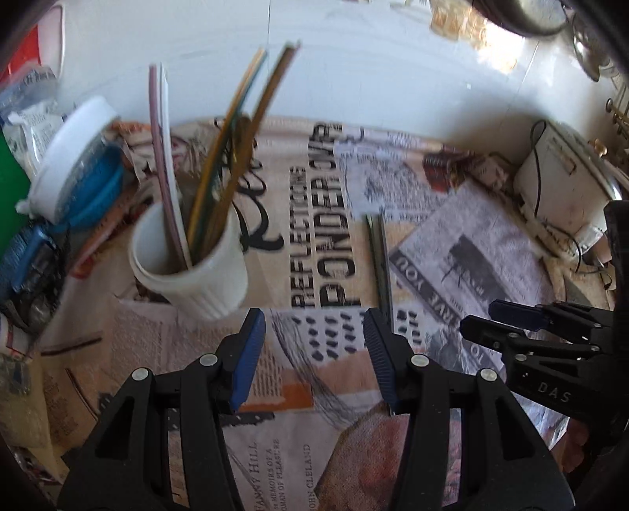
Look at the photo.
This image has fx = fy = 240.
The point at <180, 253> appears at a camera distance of 0.18 m.
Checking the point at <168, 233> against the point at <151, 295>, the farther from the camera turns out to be the point at <151, 295>.
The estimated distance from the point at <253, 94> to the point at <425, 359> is 0.36 m.
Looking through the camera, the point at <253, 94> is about 0.28 m away.
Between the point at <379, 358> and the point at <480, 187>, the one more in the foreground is the point at <379, 358>.
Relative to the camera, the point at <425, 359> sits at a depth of 0.07 m.
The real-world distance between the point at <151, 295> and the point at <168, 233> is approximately 0.09 m.
